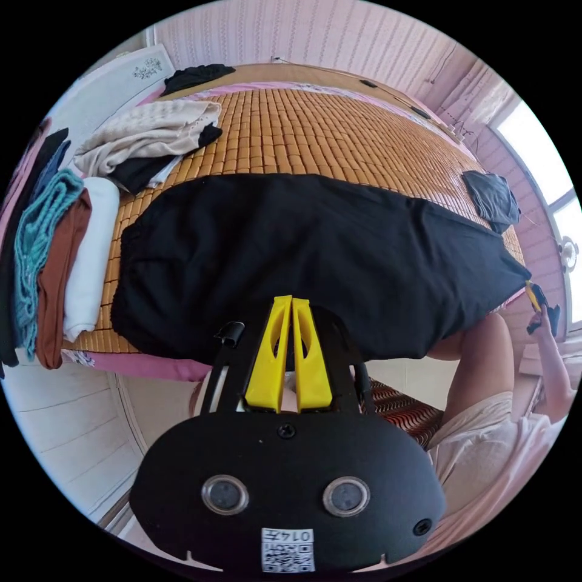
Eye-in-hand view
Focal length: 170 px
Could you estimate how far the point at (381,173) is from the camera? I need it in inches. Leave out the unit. 11.6
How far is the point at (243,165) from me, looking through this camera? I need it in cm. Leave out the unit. 25.7
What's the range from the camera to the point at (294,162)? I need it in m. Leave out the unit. 0.270
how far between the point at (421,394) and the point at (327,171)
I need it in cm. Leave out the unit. 124.4
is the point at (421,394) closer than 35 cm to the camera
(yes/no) No
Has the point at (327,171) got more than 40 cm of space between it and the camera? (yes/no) No
